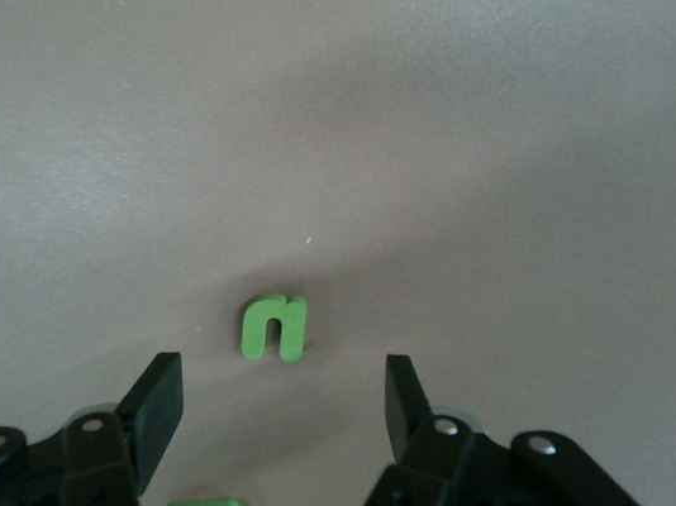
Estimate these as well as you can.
Distance from the claw tips to the small green foam letter located at [293, 328] is estimated at 29 mm.
